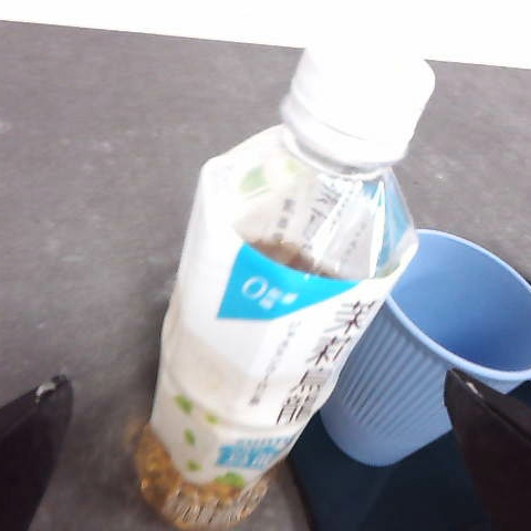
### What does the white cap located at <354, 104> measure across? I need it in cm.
Something like 3.1 centimeters.

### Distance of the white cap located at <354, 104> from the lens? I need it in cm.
Maybe 11.1 centimeters.

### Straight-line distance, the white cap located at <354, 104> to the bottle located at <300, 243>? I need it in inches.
~1.4 inches

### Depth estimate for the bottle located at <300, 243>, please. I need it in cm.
The depth is 12.6 centimeters.

